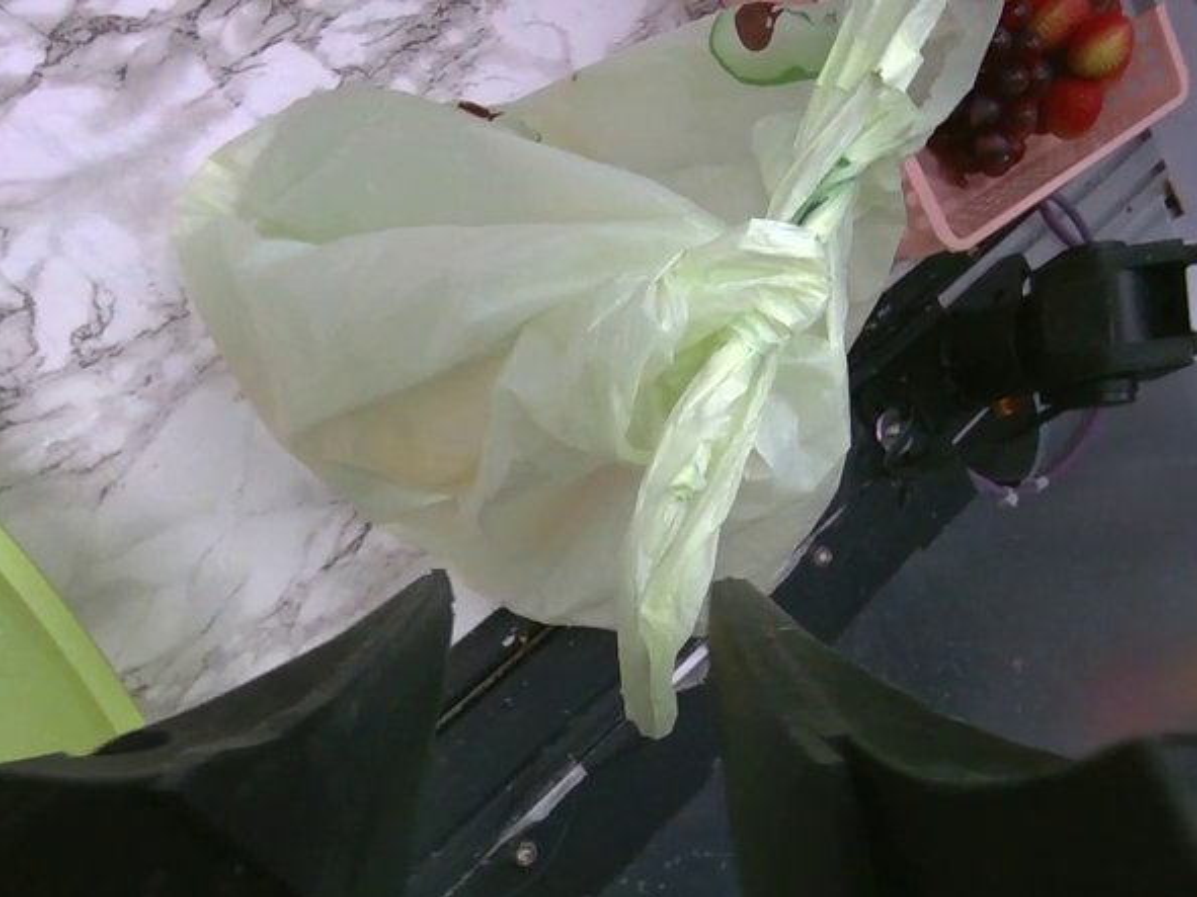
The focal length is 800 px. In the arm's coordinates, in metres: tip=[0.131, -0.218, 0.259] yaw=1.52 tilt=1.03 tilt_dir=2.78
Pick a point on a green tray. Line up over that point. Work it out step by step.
Green tray: at (43, 693)
Spot straight below the gripper: (362, 574)
Gap right in the picture ≈ -0.121 m
Gap up in the picture ≈ -0.045 m
Picture right, in the arm's axes = (cos(yaw), sin(yaw)) = (cos(1.52), sin(1.52)) = (0.051, 0.999)
Picture up, in the arm's axes = (-sin(yaw), cos(yaw)) = (-0.999, 0.051)
Move = gap right × picture right + gap up × picture up = -0.121 × (0.051, 0.999) + (-0.045) × (-0.999, 0.051) = (0.039, -0.123) m
Goal = tip + move = (0.131, -0.218) + (0.039, -0.123) = (0.170, -0.341) m
Distance to move = √(0.039² + (-0.123)²) = 0.129 m
Lined up before the move (within 0.02 m)? 0.129 ≥ 0.02, so no
